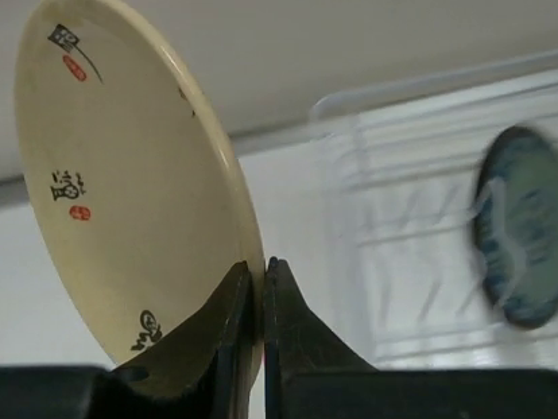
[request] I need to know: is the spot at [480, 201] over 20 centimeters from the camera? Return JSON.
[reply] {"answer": true}
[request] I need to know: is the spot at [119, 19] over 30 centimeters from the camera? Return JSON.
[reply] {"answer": false}
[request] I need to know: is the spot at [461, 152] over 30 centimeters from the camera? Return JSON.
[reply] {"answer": true}
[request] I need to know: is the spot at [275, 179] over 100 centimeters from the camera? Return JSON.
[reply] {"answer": false}
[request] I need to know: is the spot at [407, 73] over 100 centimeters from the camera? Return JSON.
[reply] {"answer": false}
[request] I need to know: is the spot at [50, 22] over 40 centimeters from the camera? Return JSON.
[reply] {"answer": false}
